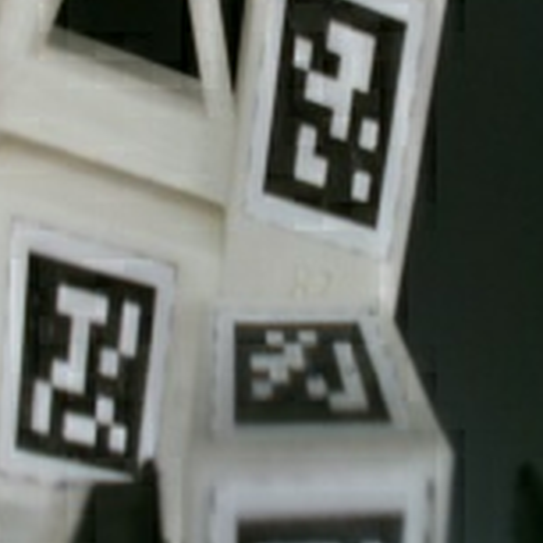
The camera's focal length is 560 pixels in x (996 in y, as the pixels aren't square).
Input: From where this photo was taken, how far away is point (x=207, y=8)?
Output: 9.5cm.
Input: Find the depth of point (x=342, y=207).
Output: 9.4cm.
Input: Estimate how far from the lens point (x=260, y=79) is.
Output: 8.9cm.
